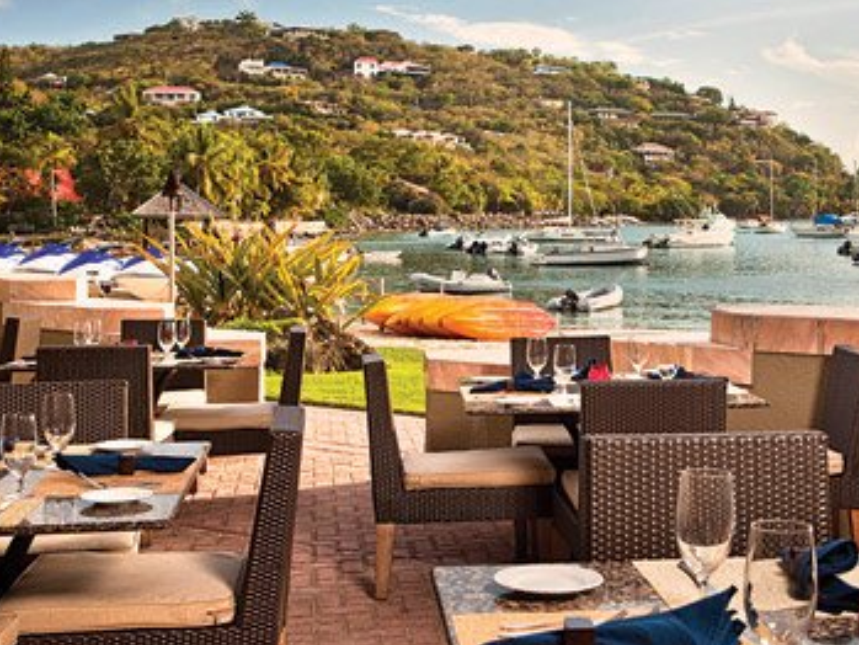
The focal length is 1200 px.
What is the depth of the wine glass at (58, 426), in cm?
349.2
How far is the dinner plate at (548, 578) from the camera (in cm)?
221.7
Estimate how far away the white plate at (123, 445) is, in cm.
393.6
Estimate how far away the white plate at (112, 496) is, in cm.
317.4
